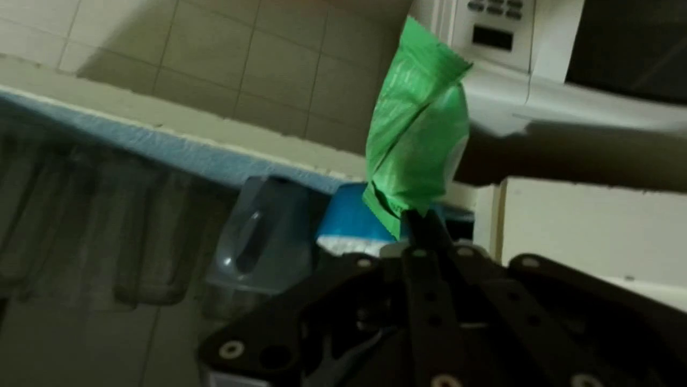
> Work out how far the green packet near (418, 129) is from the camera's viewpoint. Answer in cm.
The depth is 15.3 cm.
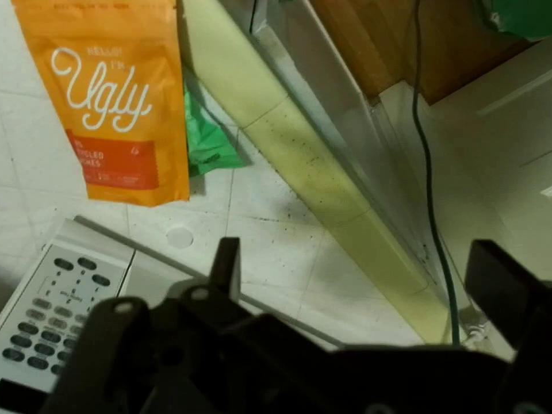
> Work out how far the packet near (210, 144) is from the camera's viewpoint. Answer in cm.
The depth is 36.0 cm.
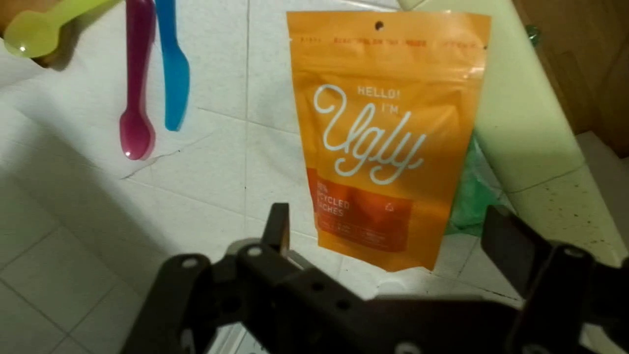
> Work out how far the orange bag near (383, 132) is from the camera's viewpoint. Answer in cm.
The depth is 25.2 cm.
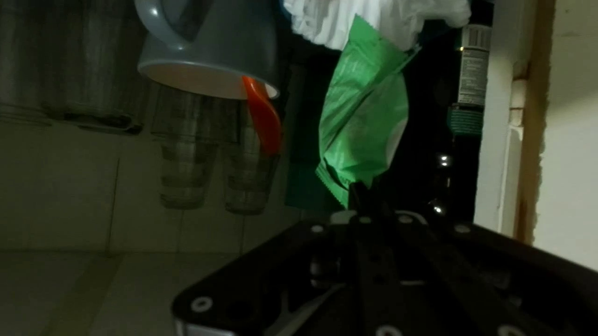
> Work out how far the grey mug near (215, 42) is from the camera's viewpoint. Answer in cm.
The depth is 20.0 cm.
